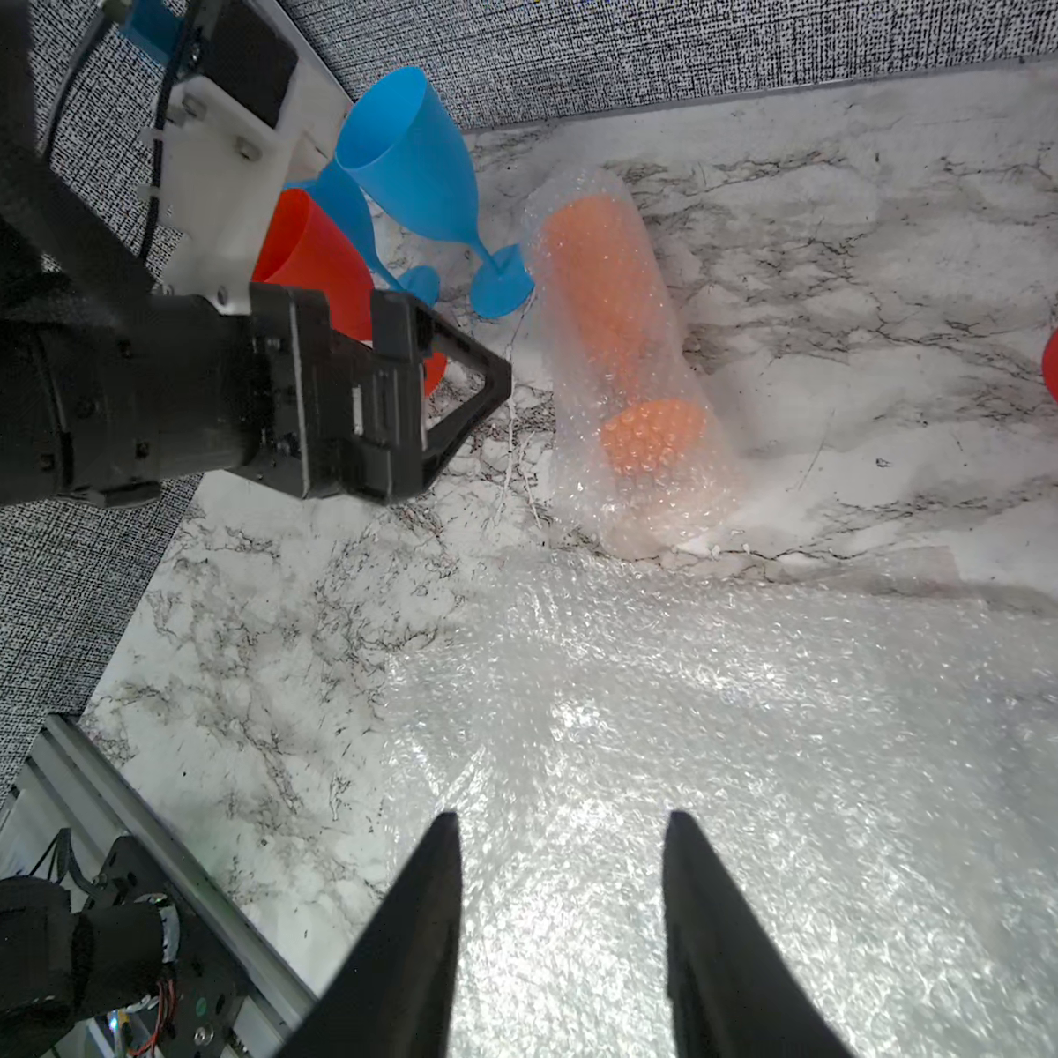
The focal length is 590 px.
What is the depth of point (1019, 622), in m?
0.297
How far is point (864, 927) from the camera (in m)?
0.281
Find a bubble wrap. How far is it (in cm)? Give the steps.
Position in the image: (845, 725)
Edge pixels: (387, 806), (1047, 808)
Apparent span = √((1047 - 387)² + (808 - 806)²) = 660 px
True span ≈ 38.2 cm
Depth = focal length × true span / apparent span = 590 × 38.2 / 660 = 34.1 cm
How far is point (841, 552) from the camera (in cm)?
34.7
